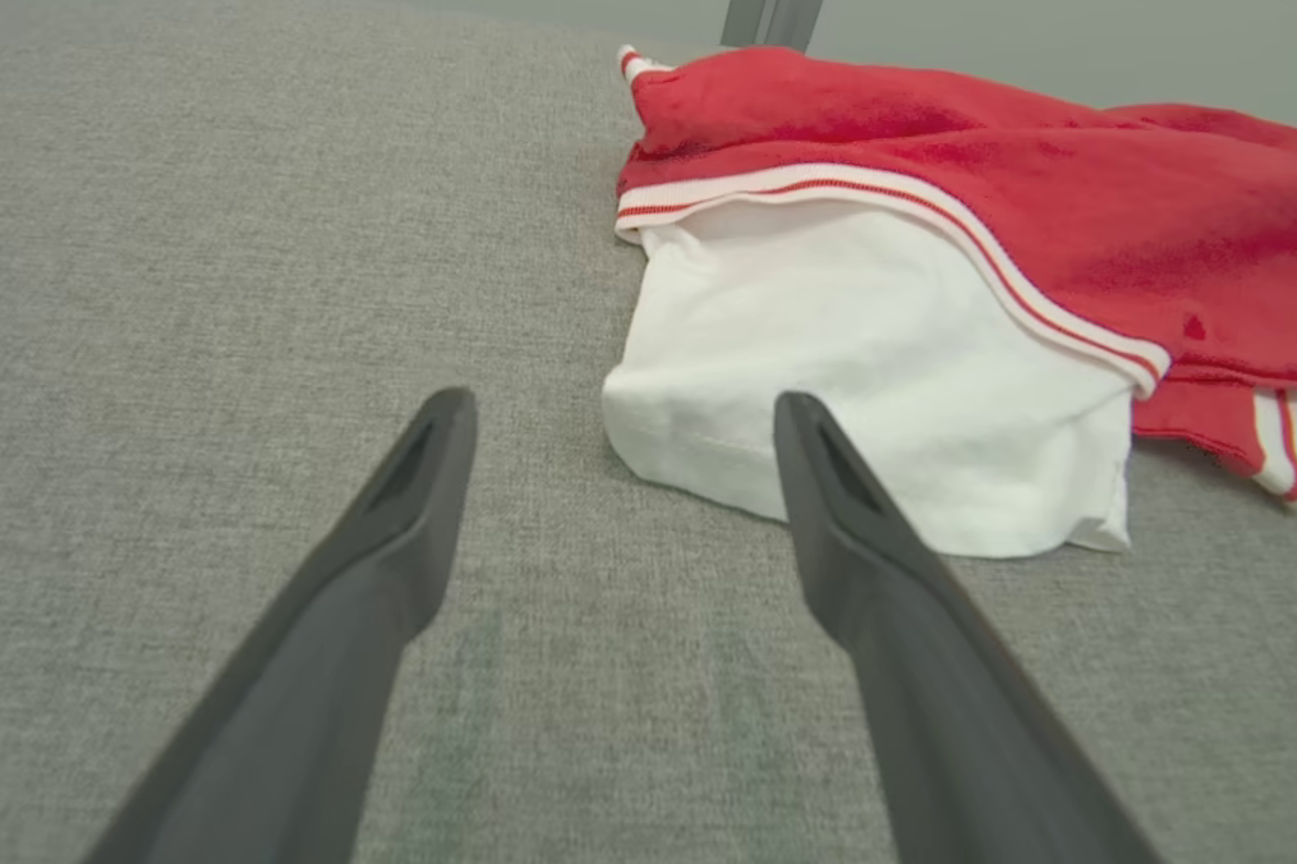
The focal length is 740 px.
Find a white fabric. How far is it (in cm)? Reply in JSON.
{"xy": [815, 295], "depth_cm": 17.3}
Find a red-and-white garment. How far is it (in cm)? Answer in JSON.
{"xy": [1214, 270], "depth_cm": 20.7}
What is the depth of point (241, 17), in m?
0.30
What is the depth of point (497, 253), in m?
0.21
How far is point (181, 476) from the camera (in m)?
0.15
